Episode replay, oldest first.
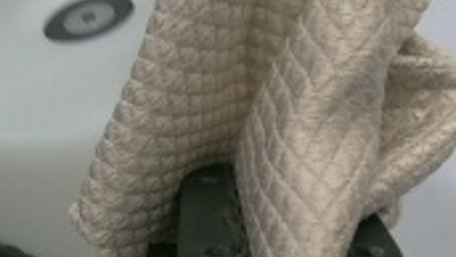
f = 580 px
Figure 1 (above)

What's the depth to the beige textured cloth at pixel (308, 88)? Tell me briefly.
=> Its depth is about 8.2 cm.
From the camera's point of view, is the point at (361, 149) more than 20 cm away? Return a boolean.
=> false
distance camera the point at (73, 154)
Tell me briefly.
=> It's about 9.3 cm away.
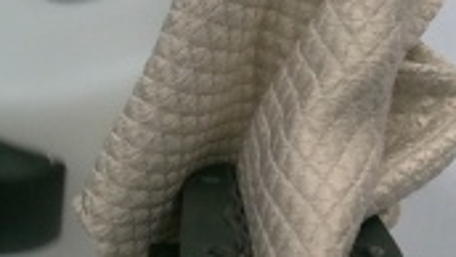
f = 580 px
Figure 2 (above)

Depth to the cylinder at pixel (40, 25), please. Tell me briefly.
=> That's 9.7 cm.
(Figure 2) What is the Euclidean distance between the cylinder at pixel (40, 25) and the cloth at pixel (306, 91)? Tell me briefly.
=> Roughly 4.6 cm.
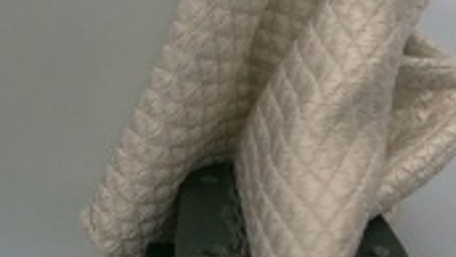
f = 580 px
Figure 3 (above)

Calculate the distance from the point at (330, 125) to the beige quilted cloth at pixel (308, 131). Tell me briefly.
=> Looks like 0.3 cm.
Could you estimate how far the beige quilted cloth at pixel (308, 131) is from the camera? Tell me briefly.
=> Estimated at 8.1 cm.
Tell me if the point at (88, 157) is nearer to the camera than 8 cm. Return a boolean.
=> false
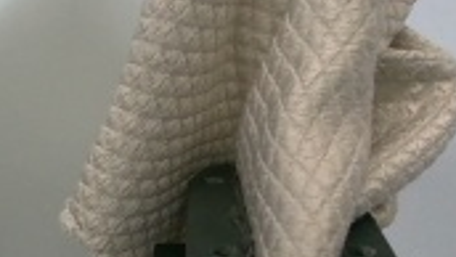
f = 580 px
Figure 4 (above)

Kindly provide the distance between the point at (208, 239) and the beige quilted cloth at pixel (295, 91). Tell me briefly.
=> About 2.4 cm, straight-line.
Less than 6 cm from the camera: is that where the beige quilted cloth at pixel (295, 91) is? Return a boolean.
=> false
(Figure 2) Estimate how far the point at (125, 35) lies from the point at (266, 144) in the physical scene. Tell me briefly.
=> roughly 2.8 cm
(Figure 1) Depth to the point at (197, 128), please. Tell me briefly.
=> Maybe 9.0 cm.
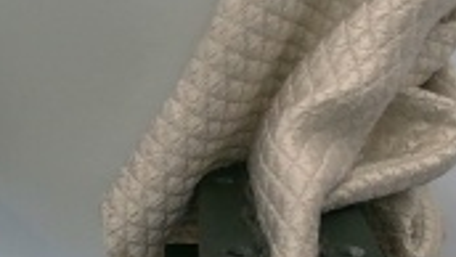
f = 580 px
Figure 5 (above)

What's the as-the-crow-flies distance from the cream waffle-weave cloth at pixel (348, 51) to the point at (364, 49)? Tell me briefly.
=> Straight line: 0.2 cm.
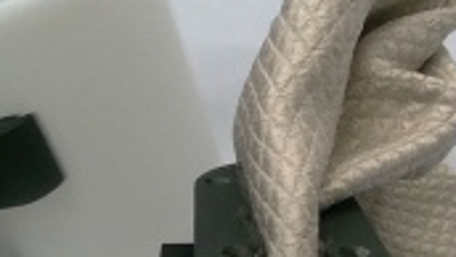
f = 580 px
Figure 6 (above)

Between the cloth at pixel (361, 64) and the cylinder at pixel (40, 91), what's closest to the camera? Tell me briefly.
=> The cloth is closest.
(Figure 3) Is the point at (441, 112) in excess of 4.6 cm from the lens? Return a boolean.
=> true
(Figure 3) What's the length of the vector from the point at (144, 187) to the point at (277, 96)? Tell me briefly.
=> Looks like 2.5 cm.
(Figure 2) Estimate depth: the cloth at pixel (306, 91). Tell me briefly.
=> That's 8.2 cm.
